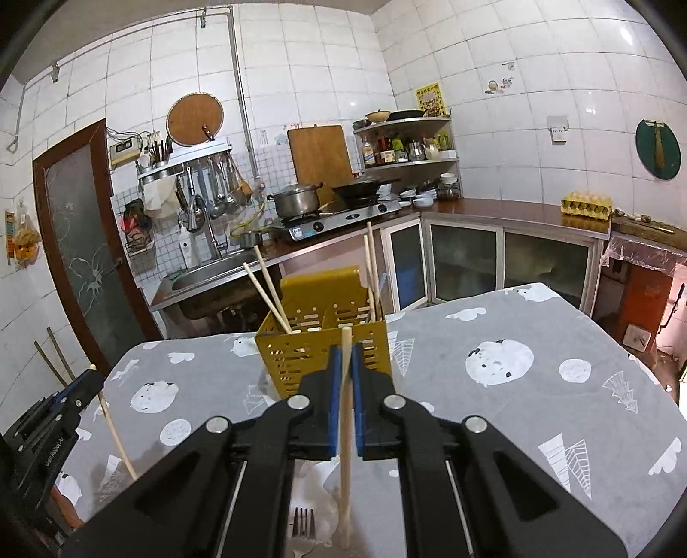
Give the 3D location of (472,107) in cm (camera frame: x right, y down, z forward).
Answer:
(91.2, -123.7, 141.5)

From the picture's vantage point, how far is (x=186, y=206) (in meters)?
1.311

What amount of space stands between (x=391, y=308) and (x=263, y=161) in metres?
1.250

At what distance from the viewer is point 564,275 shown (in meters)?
0.921

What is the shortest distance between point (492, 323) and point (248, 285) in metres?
1.047

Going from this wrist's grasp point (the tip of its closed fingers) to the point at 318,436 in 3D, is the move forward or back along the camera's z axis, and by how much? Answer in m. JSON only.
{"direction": "back", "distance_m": 0.060}

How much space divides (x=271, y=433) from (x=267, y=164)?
1758mm

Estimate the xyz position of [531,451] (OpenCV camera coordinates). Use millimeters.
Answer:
(204, 186, 188)

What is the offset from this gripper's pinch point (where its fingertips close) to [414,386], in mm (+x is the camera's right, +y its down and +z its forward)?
(97, 108, 209)

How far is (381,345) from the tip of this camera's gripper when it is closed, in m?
0.167

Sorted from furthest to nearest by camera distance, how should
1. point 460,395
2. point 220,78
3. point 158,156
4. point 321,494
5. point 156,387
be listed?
point 220,78, point 158,156, point 156,387, point 460,395, point 321,494

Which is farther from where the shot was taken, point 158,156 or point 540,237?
point 158,156

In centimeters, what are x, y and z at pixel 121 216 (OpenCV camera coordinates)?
(-132.6, -38.9, 111.7)

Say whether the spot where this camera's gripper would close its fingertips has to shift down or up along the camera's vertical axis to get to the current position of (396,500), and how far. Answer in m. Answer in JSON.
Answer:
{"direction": "down", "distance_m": 0.180}

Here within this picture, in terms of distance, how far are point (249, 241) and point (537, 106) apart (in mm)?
2009

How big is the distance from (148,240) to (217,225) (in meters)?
0.446

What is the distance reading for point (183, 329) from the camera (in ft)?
3.559

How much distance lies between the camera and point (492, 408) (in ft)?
0.866

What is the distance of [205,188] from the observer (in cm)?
134.3

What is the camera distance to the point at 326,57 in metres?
1.535

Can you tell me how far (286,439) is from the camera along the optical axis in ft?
0.206

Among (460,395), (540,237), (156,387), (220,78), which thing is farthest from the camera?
(220,78)

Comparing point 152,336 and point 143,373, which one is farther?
point 152,336

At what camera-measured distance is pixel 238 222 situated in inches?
59.57

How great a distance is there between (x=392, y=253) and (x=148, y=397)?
4.455 ft

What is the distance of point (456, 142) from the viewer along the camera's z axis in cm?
167.9

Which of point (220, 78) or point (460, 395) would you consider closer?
point (460, 395)
